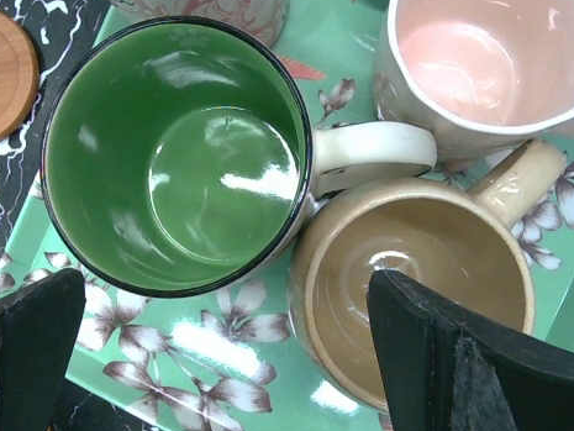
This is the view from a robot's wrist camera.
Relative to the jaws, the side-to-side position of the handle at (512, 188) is 11.1 cm to the right.
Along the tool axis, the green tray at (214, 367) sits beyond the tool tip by 3.3 cm.
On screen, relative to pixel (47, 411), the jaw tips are higher.
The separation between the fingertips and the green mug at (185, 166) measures 13.8 cm.
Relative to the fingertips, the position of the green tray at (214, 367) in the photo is lower.
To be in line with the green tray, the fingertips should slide 1.3 cm to the left.
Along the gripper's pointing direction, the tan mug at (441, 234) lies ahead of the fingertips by 5.1 cm.
